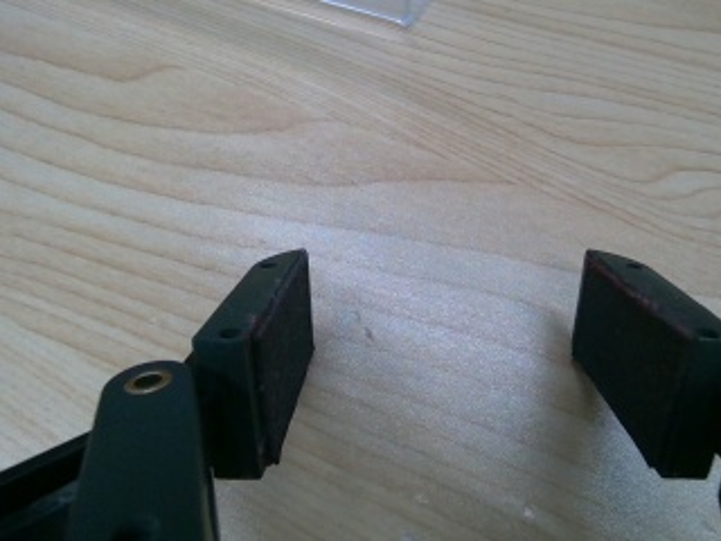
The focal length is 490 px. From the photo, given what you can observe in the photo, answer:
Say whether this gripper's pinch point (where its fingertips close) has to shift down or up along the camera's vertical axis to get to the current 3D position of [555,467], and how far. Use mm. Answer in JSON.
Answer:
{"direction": "down", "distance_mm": 33}

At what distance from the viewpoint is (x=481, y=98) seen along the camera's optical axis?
144 millimetres

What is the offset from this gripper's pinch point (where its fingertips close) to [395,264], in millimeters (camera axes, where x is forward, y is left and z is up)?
(7, 10, 8)

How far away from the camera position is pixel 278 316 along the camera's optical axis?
7.6 centimetres

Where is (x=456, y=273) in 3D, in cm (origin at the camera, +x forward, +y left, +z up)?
(11.6, -2.3, -0.1)

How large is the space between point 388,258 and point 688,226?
77 mm

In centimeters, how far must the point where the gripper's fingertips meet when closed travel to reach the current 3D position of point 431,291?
0.4

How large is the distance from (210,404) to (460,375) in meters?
0.056

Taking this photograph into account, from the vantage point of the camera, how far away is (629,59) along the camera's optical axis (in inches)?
5.83

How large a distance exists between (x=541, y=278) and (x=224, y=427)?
0.260 ft

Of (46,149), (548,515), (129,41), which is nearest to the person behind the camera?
(548,515)

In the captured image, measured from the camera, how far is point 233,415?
2.67 inches

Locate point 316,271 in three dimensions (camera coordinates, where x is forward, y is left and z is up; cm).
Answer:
(11.9, 1.0, 0.0)

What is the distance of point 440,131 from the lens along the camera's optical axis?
13.8cm

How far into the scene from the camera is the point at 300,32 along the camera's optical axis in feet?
0.538

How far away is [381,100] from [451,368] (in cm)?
8.4

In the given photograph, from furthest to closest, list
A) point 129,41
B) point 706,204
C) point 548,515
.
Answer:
point 129,41
point 706,204
point 548,515

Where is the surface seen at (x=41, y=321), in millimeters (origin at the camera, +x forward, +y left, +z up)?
(118, 73, -12)

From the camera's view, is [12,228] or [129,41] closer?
[12,228]

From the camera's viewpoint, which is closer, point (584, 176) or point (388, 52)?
point (584, 176)

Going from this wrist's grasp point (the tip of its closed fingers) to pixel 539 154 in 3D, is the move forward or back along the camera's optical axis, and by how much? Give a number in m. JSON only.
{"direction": "forward", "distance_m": 0.021}

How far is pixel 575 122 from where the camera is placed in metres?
0.137

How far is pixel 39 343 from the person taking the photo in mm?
116

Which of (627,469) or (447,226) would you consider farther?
(447,226)

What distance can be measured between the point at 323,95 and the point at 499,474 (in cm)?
11.4

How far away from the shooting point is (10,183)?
0.458 ft

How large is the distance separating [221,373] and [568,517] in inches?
2.77
